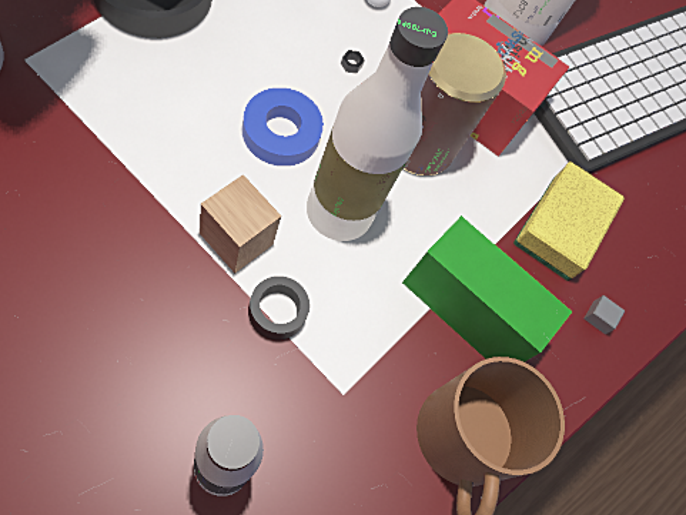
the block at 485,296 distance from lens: 51.9cm.
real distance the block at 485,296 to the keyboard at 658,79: 36.4cm.
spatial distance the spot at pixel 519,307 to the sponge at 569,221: 12.7cm.
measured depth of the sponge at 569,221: 60.6cm.
